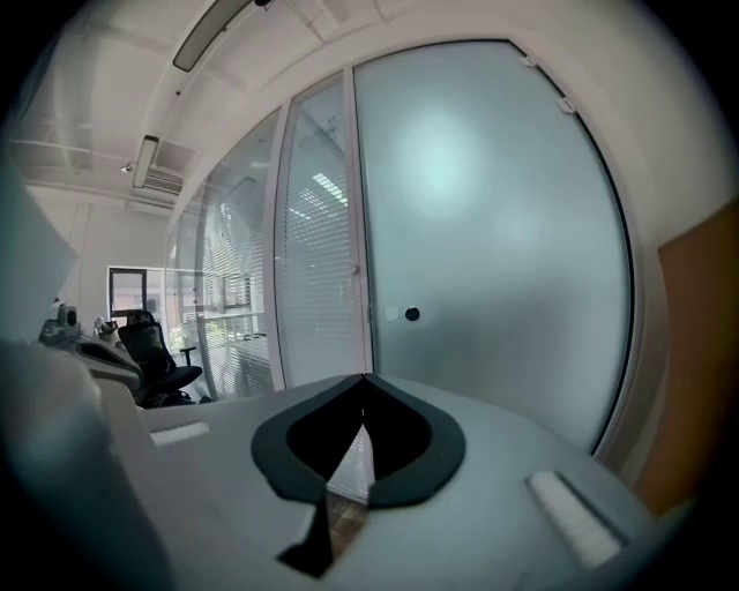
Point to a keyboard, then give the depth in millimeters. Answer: no keyboard visible
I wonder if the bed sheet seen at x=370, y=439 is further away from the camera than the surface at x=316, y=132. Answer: can't see any bed sheet
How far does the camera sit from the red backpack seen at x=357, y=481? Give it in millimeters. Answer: not visible
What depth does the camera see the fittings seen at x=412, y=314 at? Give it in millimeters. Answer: 461mm
